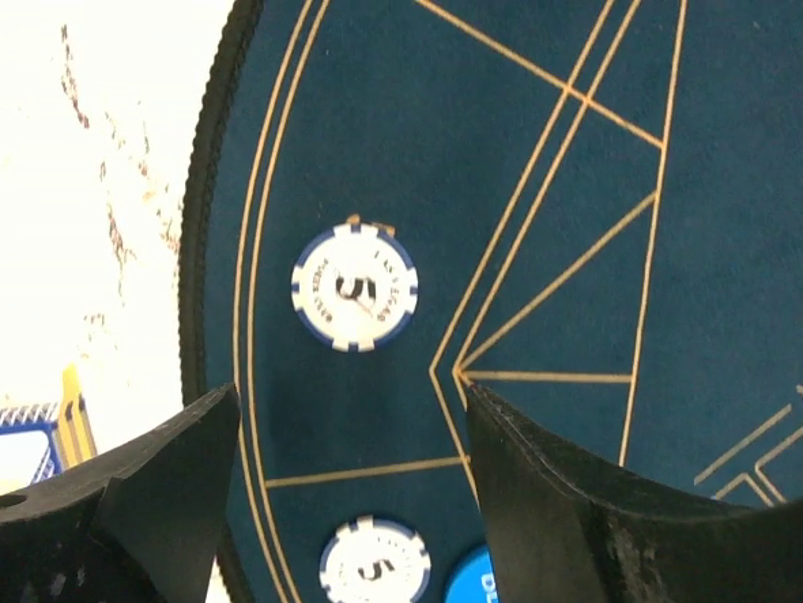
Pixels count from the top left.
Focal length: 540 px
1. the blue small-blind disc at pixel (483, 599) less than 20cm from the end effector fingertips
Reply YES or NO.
YES
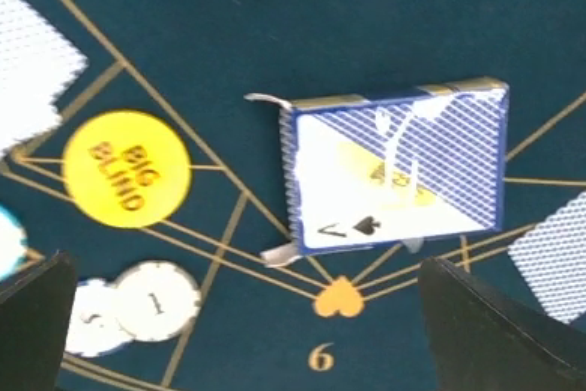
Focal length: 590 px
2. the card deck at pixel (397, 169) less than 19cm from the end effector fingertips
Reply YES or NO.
YES
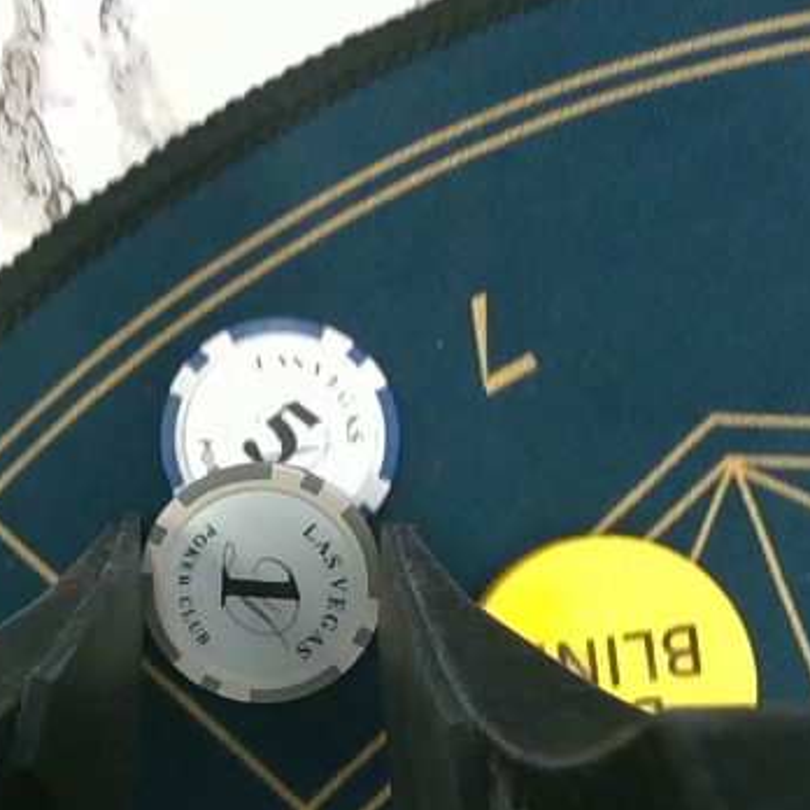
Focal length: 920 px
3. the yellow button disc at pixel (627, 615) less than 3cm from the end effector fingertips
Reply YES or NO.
NO
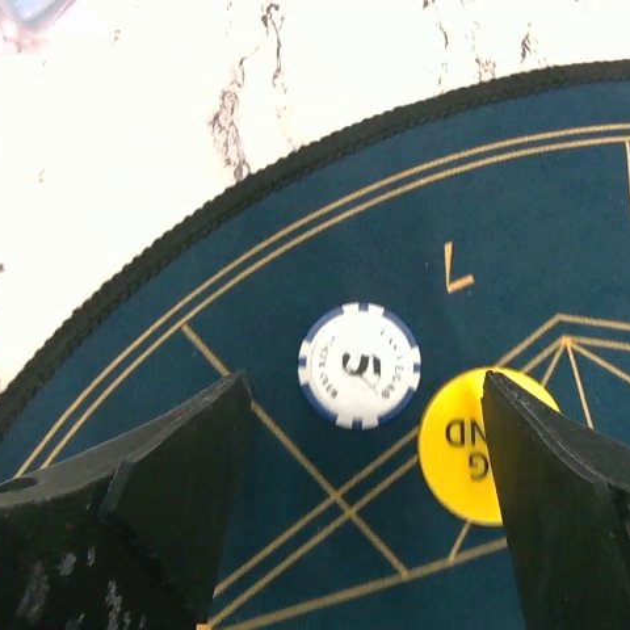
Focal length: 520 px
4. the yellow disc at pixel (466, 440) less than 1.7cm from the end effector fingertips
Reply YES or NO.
NO
